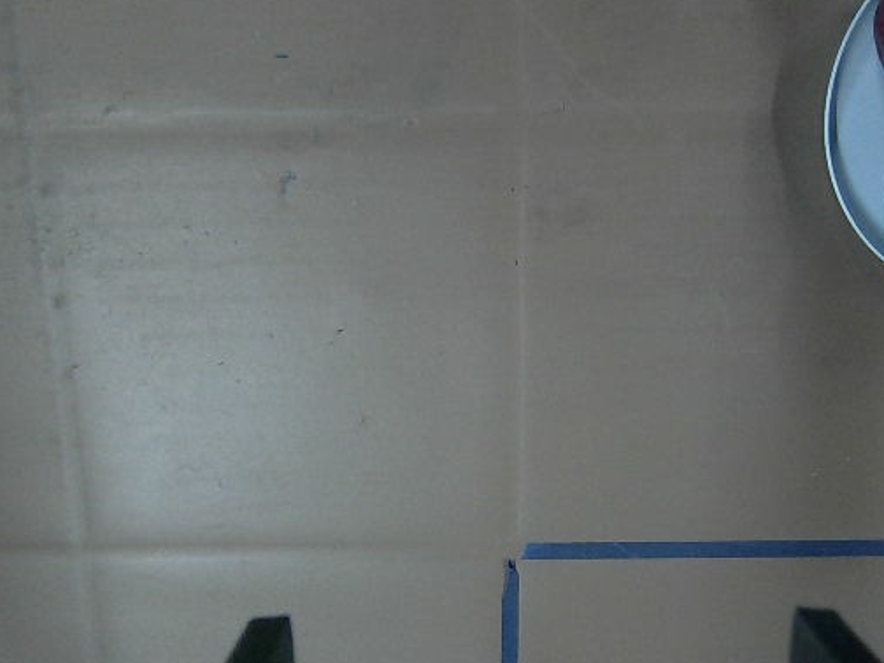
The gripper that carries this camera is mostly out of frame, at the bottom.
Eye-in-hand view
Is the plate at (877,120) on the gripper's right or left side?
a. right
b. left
a.
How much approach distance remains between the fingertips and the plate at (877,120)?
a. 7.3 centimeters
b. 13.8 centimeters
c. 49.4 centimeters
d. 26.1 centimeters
d.
